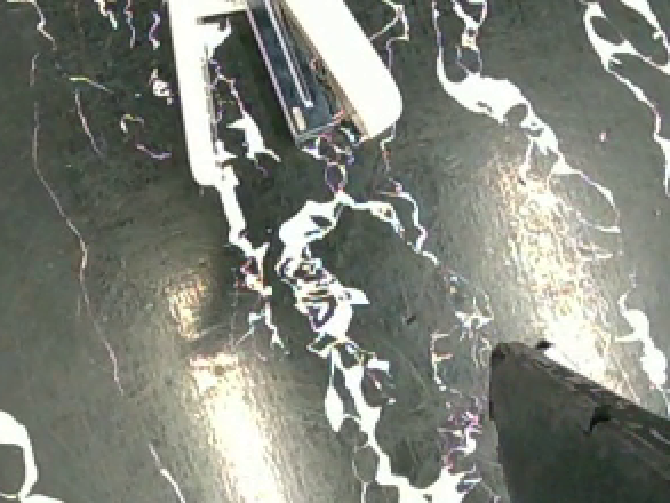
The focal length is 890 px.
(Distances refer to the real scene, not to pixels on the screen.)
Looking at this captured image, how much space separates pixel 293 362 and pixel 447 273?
0.065 m

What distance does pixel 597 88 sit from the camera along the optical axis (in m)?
0.333

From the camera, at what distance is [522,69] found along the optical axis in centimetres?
33.2

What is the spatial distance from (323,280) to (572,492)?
0.716 feet

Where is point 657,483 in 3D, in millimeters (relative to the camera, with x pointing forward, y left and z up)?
(96, -33, -24)

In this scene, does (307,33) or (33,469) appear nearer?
(307,33)

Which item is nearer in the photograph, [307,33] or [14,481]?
[307,33]

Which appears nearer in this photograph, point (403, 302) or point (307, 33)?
point (307, 33)

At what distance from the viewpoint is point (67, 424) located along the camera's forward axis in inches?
13.05

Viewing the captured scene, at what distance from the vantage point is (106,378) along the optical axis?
331 mm

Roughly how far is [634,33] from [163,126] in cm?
17.4

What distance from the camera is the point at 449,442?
0.335 m

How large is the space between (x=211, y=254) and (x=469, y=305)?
0.318ft

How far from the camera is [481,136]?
0.332 metres

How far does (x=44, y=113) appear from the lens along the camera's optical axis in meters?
0.328

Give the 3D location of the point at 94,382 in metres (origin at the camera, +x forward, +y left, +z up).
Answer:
(0.331, 0.091, -0.050)

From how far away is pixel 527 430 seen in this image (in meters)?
0.136

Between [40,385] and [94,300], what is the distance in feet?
0.128

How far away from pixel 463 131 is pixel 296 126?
0.063m

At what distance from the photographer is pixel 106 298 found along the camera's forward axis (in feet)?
1.084

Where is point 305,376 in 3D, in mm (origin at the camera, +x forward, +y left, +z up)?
(333, 12, -46)
